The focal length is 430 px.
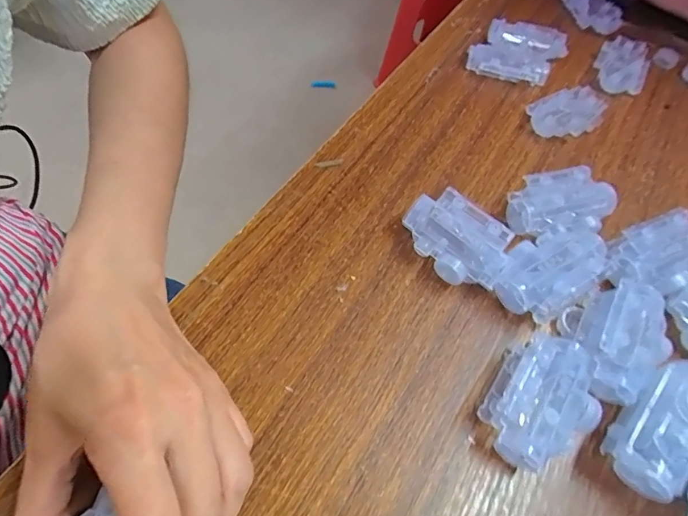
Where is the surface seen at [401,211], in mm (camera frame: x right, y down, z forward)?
(40, -32, 299)

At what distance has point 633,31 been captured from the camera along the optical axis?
41.9 centimetres

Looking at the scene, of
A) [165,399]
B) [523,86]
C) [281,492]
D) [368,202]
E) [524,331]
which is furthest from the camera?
[523,86]

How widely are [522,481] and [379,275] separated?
0.444ft

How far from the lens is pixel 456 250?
0.264 metres

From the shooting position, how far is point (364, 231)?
0.288m

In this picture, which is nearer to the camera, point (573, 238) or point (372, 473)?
point (372, 473)

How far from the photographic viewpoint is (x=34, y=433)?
0.588 ft

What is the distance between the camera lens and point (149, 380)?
0.577 feet

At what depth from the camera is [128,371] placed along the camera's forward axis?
0.175 m

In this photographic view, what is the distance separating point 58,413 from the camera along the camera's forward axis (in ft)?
0.570

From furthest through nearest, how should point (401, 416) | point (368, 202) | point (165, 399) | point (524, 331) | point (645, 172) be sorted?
point (645, 172), point (368, 202), point (524, 331), point (401, 416), point (165, 399)

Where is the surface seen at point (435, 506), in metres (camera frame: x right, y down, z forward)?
(0.045, 0.123, 0.215)

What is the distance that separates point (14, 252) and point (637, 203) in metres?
0.477

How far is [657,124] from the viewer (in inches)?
14.21

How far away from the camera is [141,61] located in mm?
282

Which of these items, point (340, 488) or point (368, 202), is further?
point (368, 202)

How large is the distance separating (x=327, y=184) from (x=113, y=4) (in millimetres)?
167

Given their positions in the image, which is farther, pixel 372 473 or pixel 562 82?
pixel 562 82

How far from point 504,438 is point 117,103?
0.288 meters

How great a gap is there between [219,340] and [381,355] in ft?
0.306

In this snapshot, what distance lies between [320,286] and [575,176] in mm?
184

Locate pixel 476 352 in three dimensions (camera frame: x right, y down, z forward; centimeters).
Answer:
(7.8, 5.6, 25.5)
